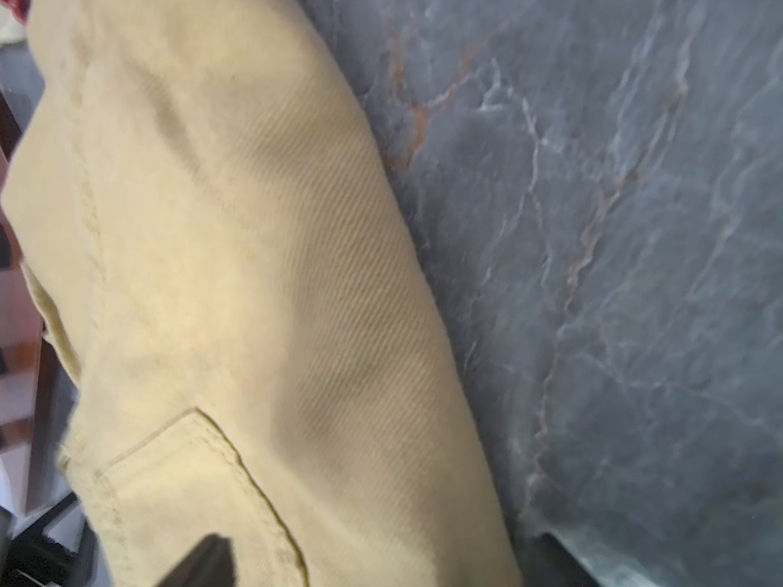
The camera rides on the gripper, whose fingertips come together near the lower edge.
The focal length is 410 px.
fingertips to the cloth at column 272, row 419 (inches) ... 1.9
